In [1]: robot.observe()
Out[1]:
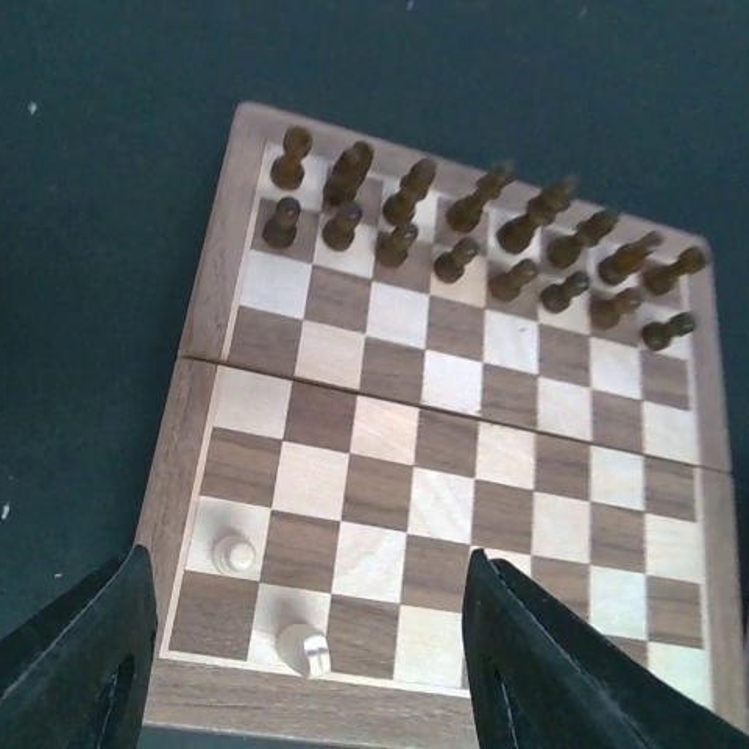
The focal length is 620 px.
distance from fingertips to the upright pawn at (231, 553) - 15 centimetres
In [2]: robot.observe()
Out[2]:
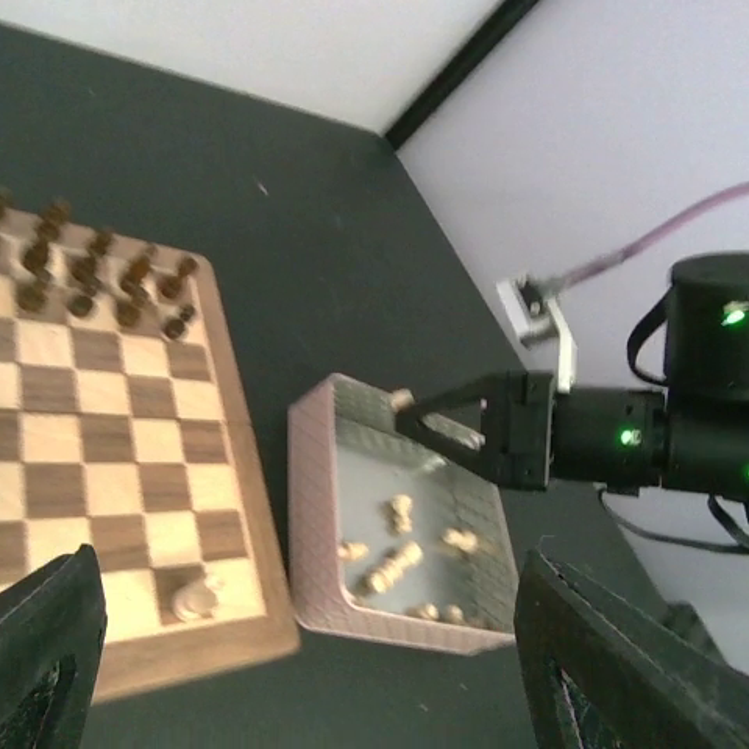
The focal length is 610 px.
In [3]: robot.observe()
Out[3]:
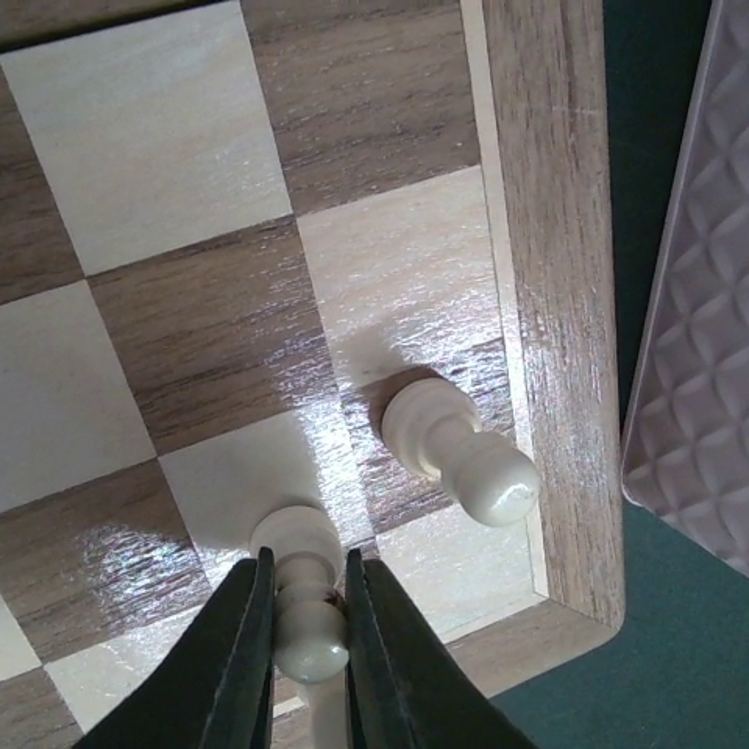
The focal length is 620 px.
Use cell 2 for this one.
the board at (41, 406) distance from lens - 33 centimetres
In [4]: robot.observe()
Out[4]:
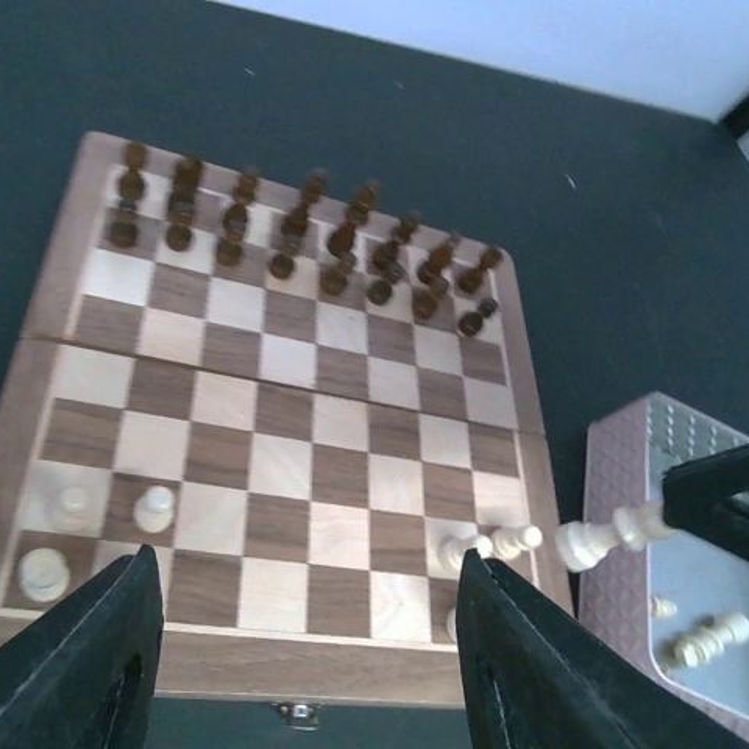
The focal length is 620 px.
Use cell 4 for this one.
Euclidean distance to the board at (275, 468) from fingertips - 20 centimetres
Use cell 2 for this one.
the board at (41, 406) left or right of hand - Left
